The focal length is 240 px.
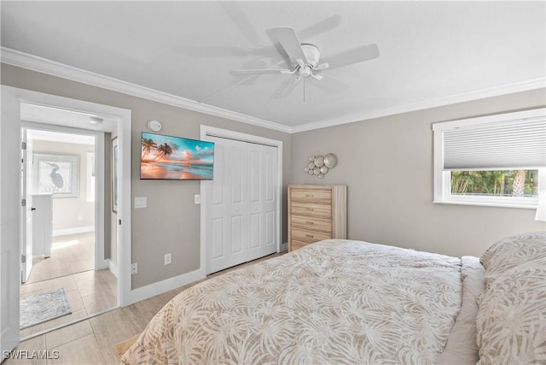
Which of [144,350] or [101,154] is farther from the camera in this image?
[101,154]

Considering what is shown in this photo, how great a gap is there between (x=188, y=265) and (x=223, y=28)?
270cm

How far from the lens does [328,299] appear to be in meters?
1.24

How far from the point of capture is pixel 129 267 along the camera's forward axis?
2.57 metres

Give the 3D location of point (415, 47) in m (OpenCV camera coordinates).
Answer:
(1.08, -1.03, 1.82)

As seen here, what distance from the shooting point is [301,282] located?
1461 millimetres

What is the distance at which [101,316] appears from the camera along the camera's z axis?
235 cm

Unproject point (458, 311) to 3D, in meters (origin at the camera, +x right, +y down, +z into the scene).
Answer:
(0.87, 0.61, 1.12)

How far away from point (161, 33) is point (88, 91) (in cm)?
121

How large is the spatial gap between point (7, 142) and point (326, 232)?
3490mm

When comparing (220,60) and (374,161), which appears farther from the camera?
(374,161)

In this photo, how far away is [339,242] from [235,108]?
2.24 meters

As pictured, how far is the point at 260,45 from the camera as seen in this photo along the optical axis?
1783 mm

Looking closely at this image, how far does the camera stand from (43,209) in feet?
12.9

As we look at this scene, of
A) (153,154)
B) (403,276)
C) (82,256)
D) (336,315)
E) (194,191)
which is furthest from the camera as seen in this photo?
(82,256)

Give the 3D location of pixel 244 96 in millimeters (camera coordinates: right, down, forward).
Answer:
(-345, -1040, 2881)

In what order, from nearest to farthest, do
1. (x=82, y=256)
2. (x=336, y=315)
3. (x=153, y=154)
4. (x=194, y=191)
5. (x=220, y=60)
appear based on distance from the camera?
(x=336, y=315) → (x=220, y=60) → (x=153, y=154) → (x=194, y=191) → (x=82, y=256)

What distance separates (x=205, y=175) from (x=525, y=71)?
3.49 meters

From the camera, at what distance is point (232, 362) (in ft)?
2.91

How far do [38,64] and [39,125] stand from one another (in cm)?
156

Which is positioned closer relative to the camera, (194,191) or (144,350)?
(144,350)

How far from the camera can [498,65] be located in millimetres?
2096

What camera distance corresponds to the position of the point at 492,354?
732 mm
